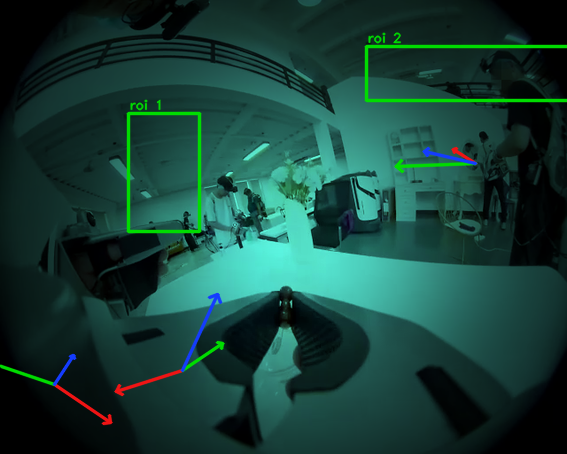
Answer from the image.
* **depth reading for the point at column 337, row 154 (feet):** 19
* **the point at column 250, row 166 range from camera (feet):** 19
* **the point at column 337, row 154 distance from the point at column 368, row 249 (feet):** 19
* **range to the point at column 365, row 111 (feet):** 8
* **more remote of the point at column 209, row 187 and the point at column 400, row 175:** point at column 209, row 187
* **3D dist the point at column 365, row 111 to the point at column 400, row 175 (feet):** 6
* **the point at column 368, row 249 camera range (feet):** 6
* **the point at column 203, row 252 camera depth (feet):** 15
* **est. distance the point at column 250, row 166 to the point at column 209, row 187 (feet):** 8
